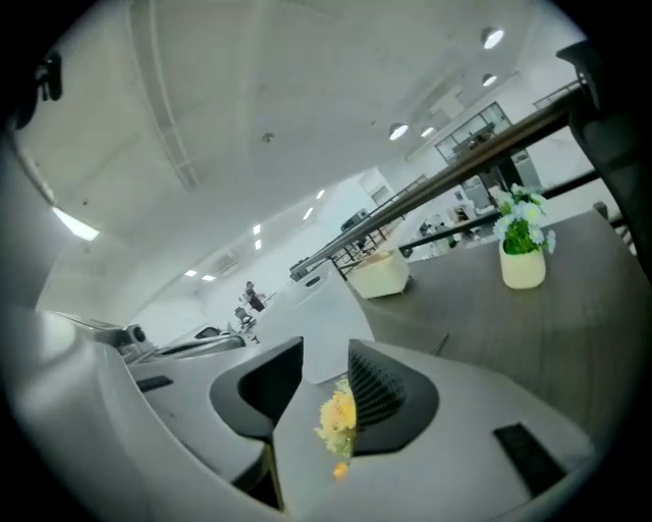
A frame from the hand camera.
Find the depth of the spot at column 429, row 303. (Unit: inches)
Somewhere near 14.1 in.
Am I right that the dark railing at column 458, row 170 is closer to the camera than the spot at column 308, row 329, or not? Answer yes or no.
No
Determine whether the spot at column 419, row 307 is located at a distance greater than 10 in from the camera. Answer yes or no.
Yes
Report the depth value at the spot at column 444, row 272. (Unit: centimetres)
Roughly 41.5 cm from the viewpoint.
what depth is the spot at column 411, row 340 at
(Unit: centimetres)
The spot at column 411, row 340 sits about 29.9 cm away.
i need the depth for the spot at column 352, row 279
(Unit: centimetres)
About 59.4 cm from the camera.
